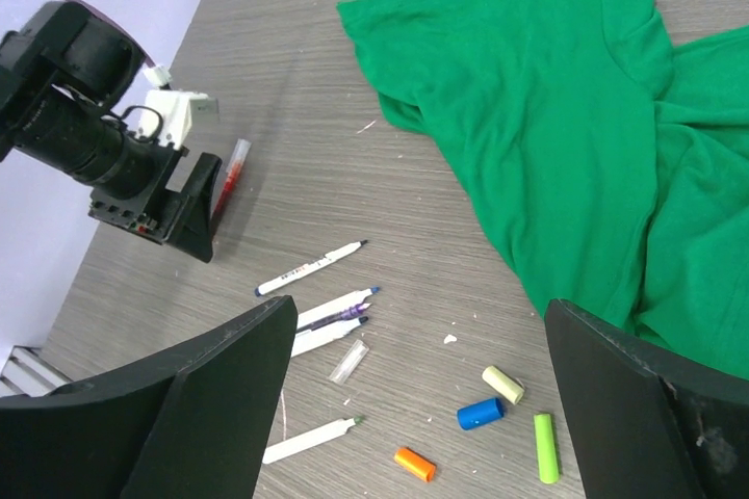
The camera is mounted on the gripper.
The distance from the fingertips to the blue cap at <482, 413> is 7.7 inches.
Lining my fingers up with the purple pen takes a sideways move of 2.4 inches left.
I need to move sideways to line up with the orange cap at <411, 462>, and the move is 0.3 inches left.
The purple pen has a depth from the camera of 15.6 inches.
